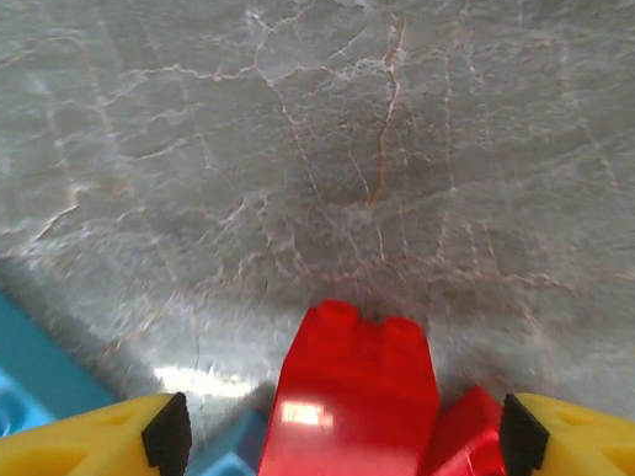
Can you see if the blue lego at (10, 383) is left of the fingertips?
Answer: yes
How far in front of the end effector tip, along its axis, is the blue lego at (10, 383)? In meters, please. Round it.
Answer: Around 0.02 meters forward.
